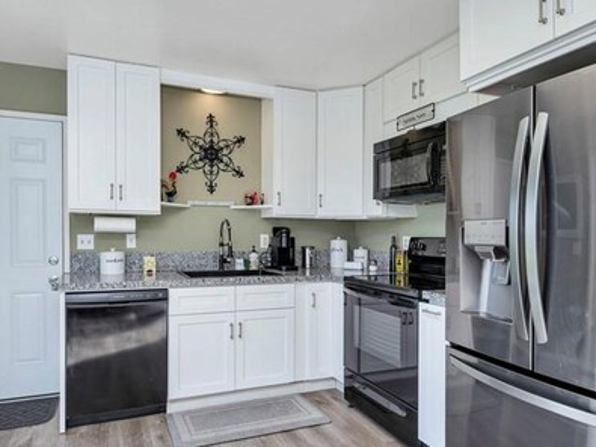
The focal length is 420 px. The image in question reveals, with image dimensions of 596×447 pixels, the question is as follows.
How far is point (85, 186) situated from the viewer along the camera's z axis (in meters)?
2.71

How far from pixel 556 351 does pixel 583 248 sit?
0.37m

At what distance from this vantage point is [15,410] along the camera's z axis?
8.75ft

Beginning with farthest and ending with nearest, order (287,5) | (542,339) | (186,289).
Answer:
(186,289)
(287,5)
(542,339)

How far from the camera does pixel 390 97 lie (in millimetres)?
3159

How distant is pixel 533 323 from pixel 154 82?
2.69 metres

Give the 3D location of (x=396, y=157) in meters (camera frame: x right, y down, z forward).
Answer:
(0.65, -0.44, 2.93)

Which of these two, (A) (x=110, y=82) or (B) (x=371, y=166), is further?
(B) (x=371, y=166)

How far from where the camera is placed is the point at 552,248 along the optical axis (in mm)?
1510

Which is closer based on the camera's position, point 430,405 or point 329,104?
point 430,405

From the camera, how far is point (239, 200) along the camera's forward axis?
3608mm

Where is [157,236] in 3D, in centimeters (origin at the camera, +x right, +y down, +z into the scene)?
(-114, 11, 328)

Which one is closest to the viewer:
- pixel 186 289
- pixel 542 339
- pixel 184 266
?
pixel 542 339

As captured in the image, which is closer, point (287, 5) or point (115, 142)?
point (287, 5)

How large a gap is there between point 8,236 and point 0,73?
1.16 m

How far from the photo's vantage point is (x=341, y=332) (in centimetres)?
311

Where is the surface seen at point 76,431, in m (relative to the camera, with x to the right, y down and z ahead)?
(-1.36, 1.27, 2.41)

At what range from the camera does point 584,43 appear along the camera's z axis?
65.1 inches

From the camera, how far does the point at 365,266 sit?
358 centimetres

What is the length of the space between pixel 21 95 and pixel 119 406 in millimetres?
2281

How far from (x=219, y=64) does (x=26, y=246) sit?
6.25 ft

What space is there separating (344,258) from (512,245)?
7.03ft

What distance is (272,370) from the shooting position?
9.78ft
